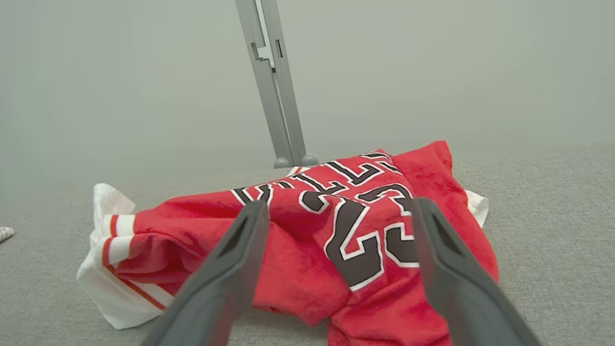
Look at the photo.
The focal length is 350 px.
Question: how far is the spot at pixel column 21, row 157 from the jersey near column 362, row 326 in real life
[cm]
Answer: 107.3

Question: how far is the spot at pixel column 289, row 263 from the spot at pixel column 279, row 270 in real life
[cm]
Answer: 0.8

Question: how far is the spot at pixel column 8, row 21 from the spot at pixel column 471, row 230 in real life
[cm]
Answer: 99.5

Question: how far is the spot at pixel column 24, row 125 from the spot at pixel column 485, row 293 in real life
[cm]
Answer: 110.9

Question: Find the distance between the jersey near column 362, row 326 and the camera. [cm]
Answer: 21.0

